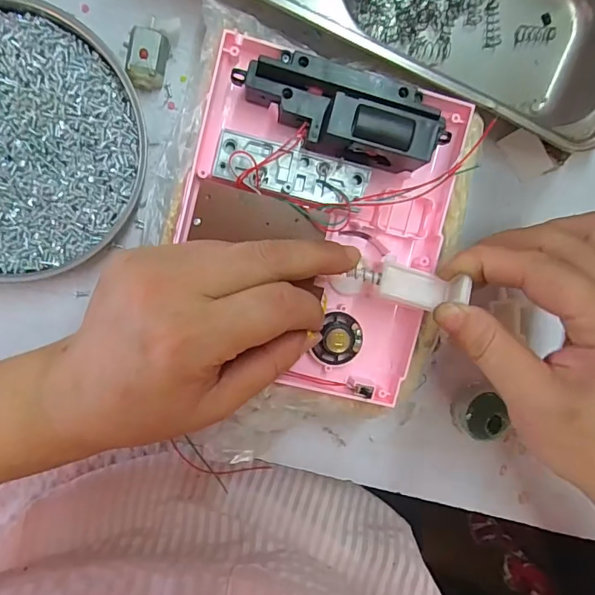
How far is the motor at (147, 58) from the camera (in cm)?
25.1
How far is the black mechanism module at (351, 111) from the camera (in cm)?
22.2
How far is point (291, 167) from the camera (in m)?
0.23
